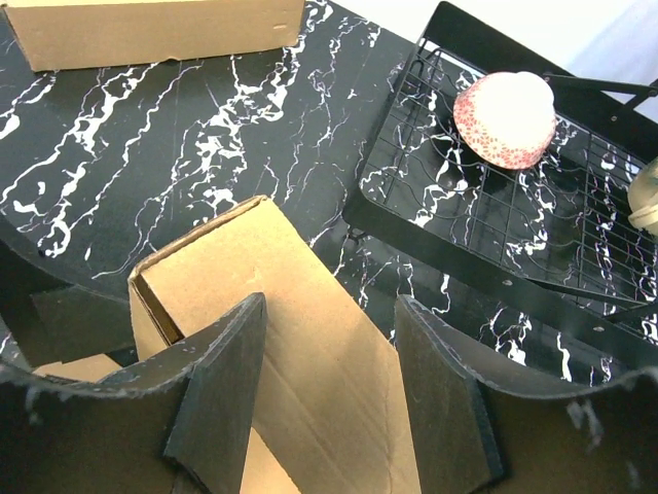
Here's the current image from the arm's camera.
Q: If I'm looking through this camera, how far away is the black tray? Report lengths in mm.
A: 449 mm
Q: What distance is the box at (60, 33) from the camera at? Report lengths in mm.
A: 337 mm
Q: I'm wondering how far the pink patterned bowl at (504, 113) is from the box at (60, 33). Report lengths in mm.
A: 415 mm
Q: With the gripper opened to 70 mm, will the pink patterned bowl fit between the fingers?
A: no
